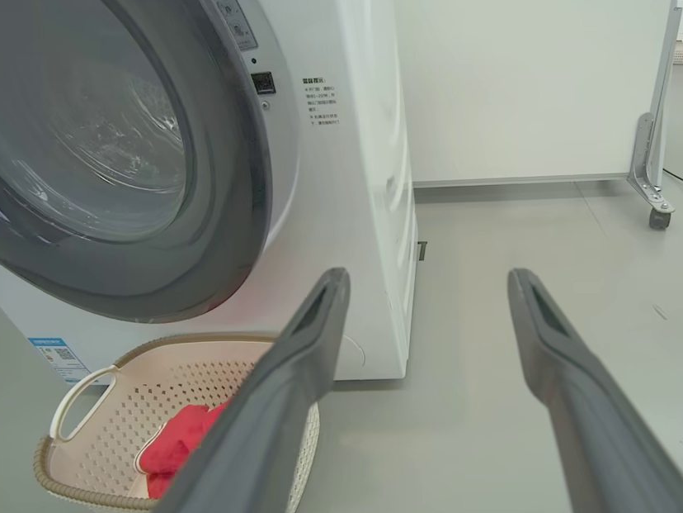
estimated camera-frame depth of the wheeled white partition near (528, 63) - 0.806 m
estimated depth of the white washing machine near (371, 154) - 0.413 m
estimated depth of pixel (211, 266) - 0.447 m
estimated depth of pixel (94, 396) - 0.713 m
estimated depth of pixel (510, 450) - 0.486 m
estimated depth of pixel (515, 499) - 0.437 m
